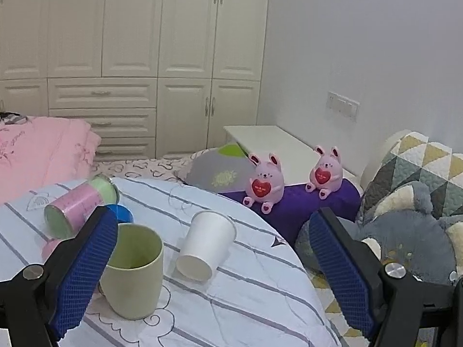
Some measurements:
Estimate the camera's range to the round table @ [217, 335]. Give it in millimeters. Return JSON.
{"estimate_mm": 289}
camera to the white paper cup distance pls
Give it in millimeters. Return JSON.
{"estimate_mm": 379}
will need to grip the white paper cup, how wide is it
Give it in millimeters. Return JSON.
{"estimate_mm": 63}
